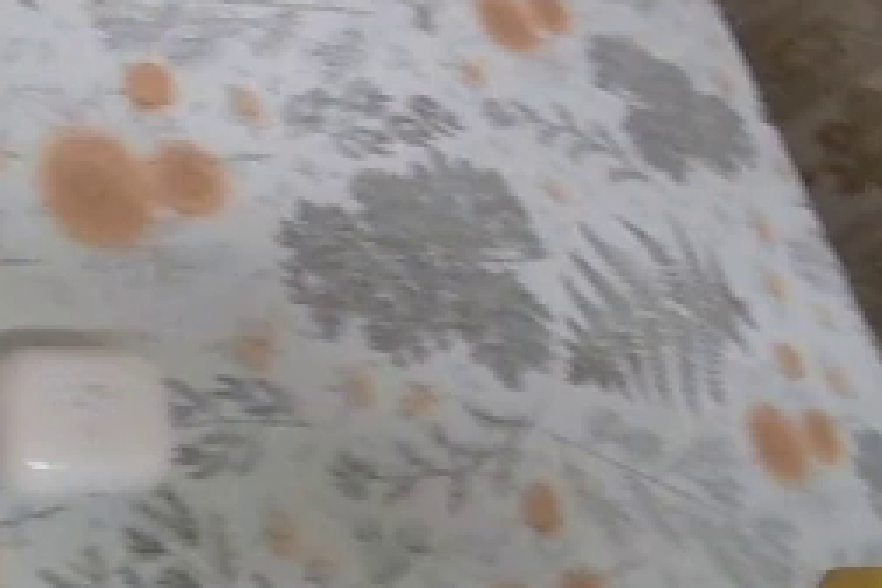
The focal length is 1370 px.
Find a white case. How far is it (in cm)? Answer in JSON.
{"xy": [71, 418], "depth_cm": 39.7}
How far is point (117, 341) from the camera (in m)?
0.445
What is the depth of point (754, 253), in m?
0.709
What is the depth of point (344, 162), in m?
0.555
